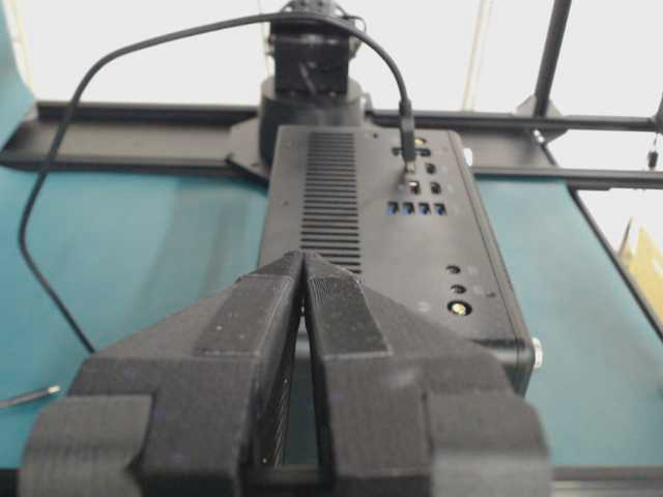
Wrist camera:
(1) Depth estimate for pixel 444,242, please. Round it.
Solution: 33 cm
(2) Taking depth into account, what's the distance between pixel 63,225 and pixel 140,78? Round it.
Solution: 53 cm
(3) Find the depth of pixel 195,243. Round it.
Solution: 67 cm
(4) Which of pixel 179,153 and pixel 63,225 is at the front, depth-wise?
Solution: pixel 63,225
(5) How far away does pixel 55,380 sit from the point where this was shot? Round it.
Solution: 51 cm
